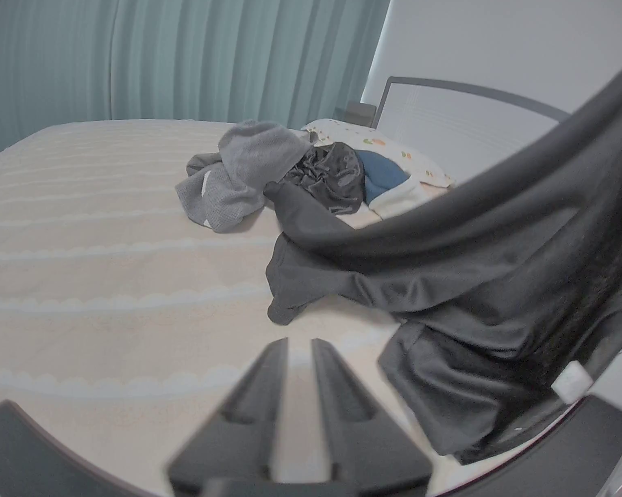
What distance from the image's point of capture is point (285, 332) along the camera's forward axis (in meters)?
0.175

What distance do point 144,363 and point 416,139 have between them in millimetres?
1148

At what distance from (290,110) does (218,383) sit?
5.047ft

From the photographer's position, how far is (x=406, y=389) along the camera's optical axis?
0.140 meters

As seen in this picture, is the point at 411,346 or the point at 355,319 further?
the point at 355,319

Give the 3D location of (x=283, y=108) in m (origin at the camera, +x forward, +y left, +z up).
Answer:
(1.223, 0.178, 0.928)

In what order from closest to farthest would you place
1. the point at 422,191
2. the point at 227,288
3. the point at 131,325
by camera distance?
the point at 131,325, the point at 227,288, the point at 422,191

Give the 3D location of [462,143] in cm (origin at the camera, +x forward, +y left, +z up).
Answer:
(66.5, -59.6, 40.1)

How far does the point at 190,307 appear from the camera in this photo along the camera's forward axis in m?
0.166

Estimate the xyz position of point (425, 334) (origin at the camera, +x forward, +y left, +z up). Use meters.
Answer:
(0.160, -0.096, -0.073)

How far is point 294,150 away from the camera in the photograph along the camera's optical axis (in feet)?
1.101

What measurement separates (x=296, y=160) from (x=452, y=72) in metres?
0.946

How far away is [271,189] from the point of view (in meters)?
0.300

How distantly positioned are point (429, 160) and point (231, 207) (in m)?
0.800

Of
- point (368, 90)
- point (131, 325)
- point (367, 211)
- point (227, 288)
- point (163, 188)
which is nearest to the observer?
point (131, 325)

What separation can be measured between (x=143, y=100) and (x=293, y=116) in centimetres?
99.8

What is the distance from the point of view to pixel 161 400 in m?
0.104

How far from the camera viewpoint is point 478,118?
58.2 cm

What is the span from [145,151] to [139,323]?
0.488 meters

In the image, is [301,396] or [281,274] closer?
[301,396]

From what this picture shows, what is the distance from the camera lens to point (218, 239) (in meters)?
0.241

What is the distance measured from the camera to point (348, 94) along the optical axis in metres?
1.317

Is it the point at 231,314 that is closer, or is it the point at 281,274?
the point at 231,314
